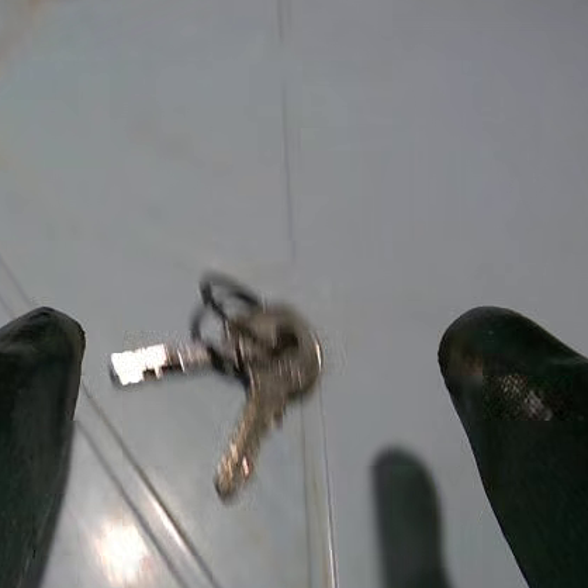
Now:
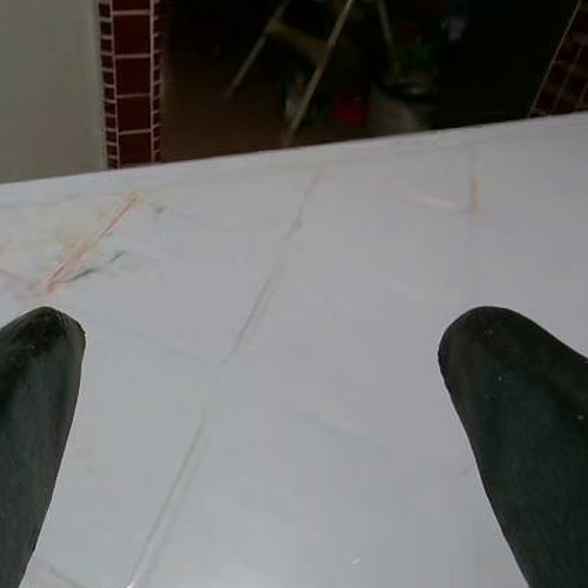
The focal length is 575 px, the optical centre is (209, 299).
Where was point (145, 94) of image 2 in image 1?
out of view
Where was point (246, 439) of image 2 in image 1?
[342, 152]
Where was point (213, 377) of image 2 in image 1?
[275, 101]
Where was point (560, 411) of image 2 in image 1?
on the gripper
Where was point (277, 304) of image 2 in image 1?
[300, 36]
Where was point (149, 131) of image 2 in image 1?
out of view
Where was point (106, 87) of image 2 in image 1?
out of view
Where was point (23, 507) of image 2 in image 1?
on the gripper
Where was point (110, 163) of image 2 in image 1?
out of view
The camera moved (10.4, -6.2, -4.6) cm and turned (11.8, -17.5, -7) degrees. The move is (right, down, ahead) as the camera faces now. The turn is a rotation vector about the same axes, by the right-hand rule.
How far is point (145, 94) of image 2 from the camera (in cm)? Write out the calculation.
Same point in image 1: out of view, so can't triangulate
Depth ≈ 75.7 cm
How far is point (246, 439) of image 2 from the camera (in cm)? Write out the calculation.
Same point in image 1: (342, 152)
Lens distortion: small
With the camera's turn undone = (342, 152) rotated by (-11.8, 17.5, 7) degrees = (553, 293)
Shift in x = 553 - 246 = 307 px
Pixels from centre = 553 - 209 = 344 px
Depth = (focal length · move right - pixels from centre · move ahead) / shift = (575 · 10.4 - 344 · (-4.6)) / 307 = (5980 - (-1582.4)) / 307 = 7562.4 / 307 = 24.6 cm
